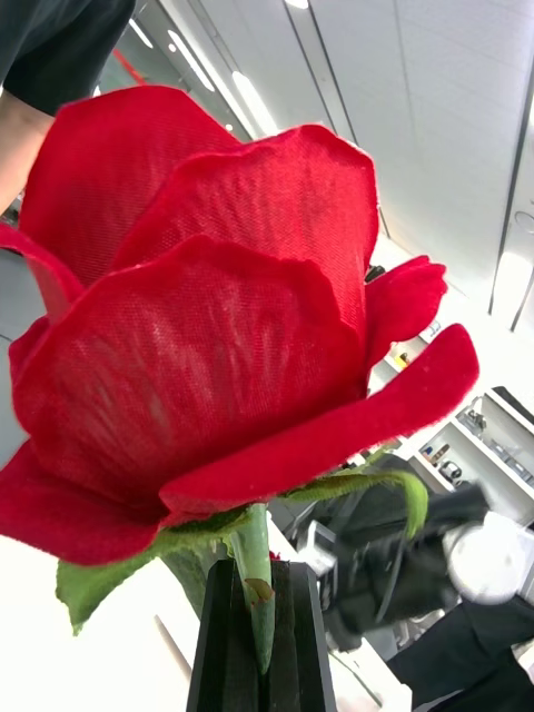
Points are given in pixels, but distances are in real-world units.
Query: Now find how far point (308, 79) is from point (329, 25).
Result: 96 cm.
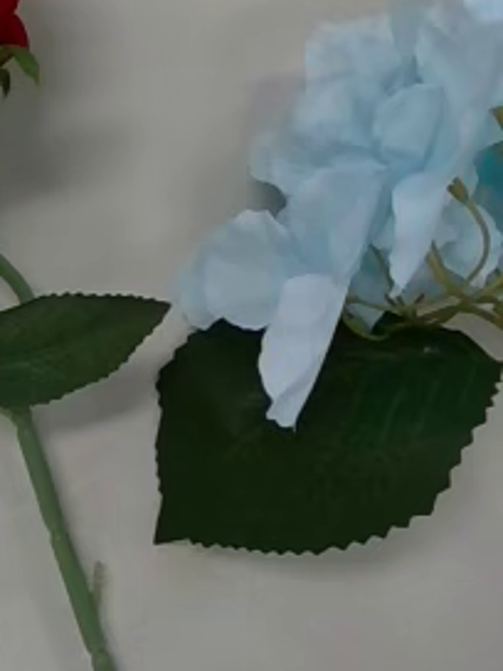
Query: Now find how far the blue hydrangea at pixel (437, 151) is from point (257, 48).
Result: 10 cm.
